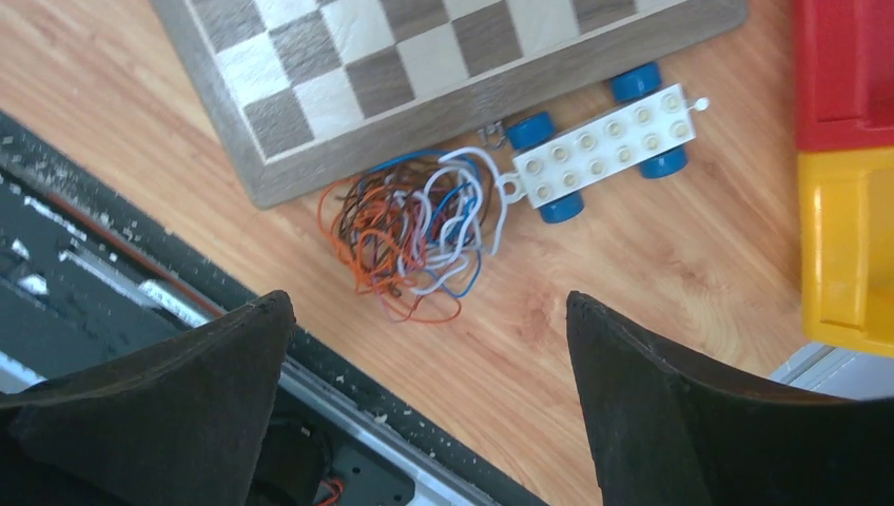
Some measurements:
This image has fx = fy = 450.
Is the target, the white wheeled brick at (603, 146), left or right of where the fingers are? Right
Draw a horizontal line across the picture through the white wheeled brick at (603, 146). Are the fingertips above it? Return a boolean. False
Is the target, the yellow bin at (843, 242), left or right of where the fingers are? Right
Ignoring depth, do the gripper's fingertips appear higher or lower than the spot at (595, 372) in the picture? Higher
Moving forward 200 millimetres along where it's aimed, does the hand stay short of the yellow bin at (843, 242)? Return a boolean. False
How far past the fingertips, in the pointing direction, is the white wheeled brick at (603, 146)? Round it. Approx. 12 centimetres
